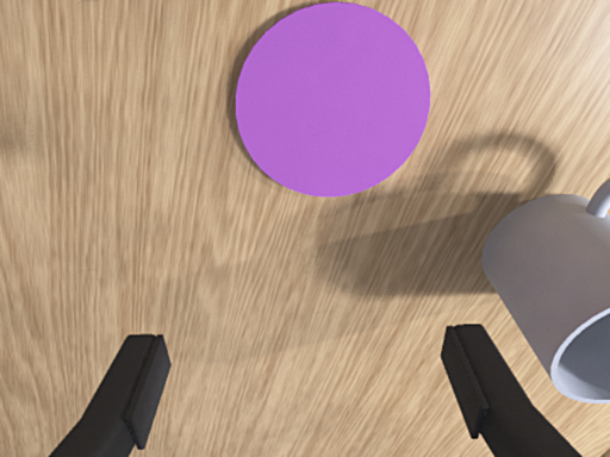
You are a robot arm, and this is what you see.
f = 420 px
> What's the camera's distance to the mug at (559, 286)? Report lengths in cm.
20.9 cm
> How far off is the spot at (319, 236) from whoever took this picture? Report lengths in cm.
26.5 cm
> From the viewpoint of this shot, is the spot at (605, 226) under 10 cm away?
No
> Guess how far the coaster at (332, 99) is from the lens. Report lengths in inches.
8.4 in
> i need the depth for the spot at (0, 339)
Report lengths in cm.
30.4 cm
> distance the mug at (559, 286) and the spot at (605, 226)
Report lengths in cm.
4.8 cm
